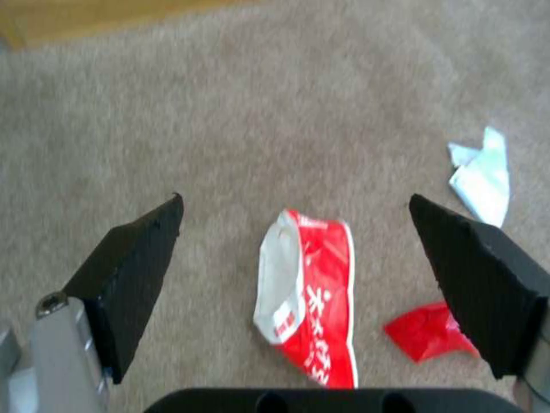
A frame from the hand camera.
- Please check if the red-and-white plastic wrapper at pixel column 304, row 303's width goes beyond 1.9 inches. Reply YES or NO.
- YES.
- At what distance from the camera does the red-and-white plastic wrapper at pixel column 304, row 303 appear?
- 9.8 inches.
